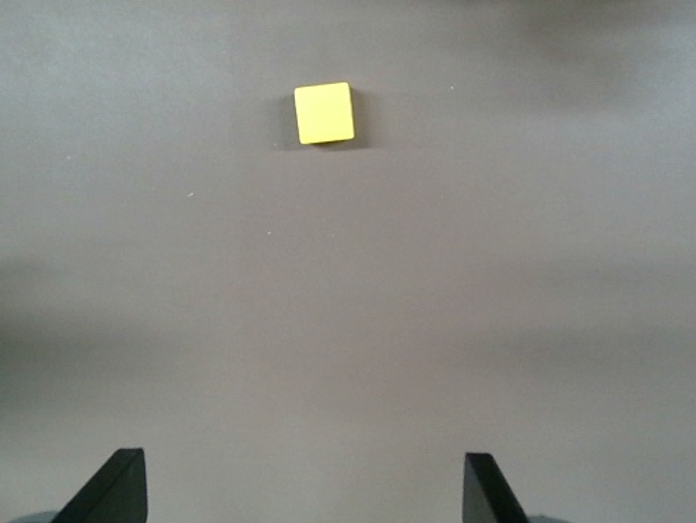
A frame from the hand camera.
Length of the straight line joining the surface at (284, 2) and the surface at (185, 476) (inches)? 21.2
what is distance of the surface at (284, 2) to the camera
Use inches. 20.2
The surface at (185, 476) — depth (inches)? 25.4
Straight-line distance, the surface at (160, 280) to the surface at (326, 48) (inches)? 11.7
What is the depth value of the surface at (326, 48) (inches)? 20.6
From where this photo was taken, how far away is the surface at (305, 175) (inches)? 21.8
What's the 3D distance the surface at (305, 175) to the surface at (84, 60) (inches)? 9.6
